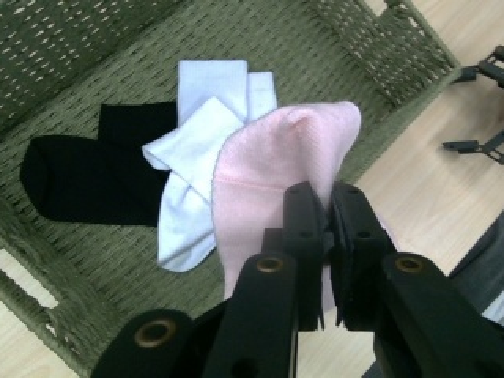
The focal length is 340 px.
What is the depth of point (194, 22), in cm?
36.1
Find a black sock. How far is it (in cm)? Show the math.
Pixel: (88, 178)
Opposite edges: (95, 222), (99, 113)
Span in the image = √((99 - 95)² + (222 - 113)²) = 109 px
Real span ≈ 10.4 cm
Distance = focal length · real span / span in the image = 340 · 10.4 / 109 = 32.4 cm
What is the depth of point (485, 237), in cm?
52.2
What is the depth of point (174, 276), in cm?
34.3
